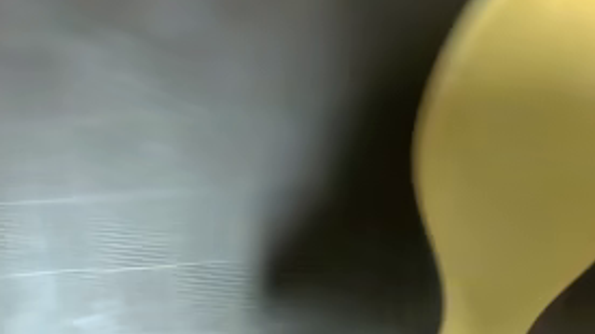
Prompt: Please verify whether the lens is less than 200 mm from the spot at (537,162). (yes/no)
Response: yes

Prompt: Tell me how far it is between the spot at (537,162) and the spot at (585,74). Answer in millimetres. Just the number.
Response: 14

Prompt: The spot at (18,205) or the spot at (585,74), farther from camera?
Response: spot at (18,205)

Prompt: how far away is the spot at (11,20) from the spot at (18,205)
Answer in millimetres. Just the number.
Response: 29

